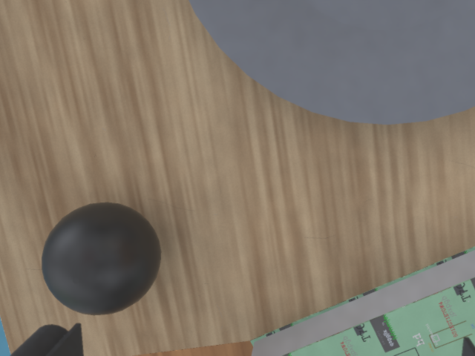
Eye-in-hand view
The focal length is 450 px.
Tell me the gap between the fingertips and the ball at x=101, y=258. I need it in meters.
The fingertips are 0.109 m from the ball at x=101, y=258.
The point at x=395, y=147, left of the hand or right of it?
Right, no doubt.
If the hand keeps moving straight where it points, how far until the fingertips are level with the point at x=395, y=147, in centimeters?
12.3 cm forward.
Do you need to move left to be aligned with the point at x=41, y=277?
Yep.
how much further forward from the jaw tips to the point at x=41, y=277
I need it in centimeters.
Approximately 12.7 cm.
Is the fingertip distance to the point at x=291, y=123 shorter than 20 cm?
Yep.
